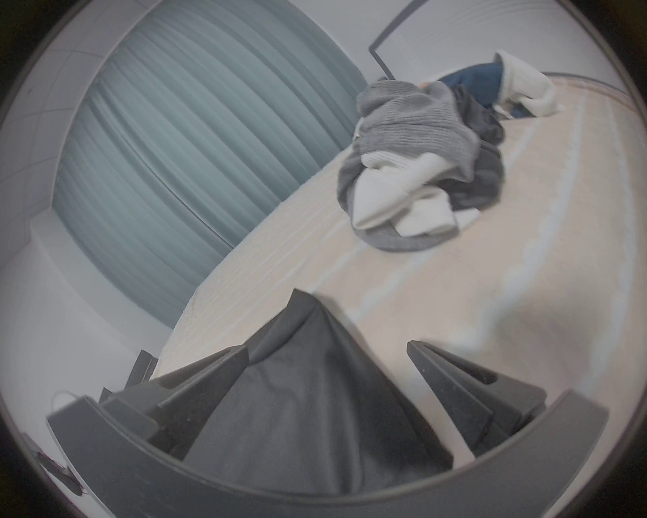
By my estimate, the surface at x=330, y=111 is 1081 mm from the camera.
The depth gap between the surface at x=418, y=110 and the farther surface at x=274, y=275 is 218 mm.
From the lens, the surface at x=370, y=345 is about 119 mm away.
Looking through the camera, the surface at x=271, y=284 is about 302 mm away.
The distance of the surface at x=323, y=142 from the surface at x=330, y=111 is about 252 mm.
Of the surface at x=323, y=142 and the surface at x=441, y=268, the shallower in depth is the surface at x=441, y=268.
